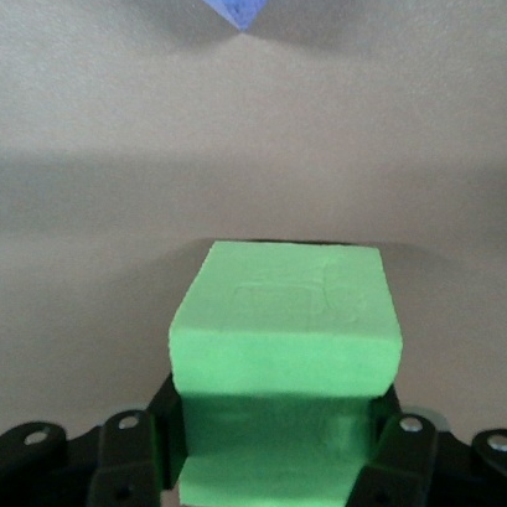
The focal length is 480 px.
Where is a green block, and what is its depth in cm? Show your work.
Location: (285, 342)
Edge pixels: (174, 374), (394, 374)
Apparent size = 394 - 174 = 220 px
True size ≈ 5.7 cm
Distance from the camera = focal length * true size / apparent size = 480 * 5.7 / 220 = 12.4 cm
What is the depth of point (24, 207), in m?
0.187
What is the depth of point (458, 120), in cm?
18.3
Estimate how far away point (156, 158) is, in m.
0.184
